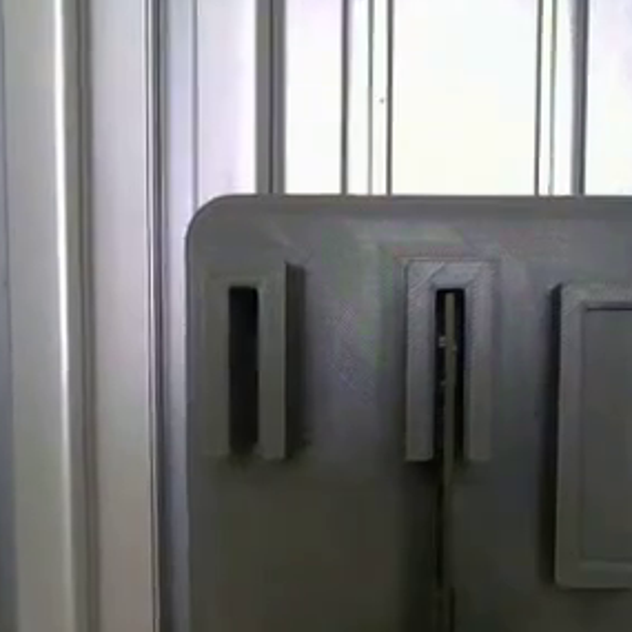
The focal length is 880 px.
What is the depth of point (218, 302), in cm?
15.3
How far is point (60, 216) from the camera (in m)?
0.182
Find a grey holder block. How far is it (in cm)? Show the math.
Location: (602, 395)
Endpoints: (599, 589), (605, 285)
Size in the image = sqrt((605 - 599)^2 + (589 - 285)^2) = 304 px
Physical size: about 5.8 cm
Depth = focal length * physical size / size in the image = 880 * 5.8 / 304 = 16.8 cm
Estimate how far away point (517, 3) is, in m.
0.176
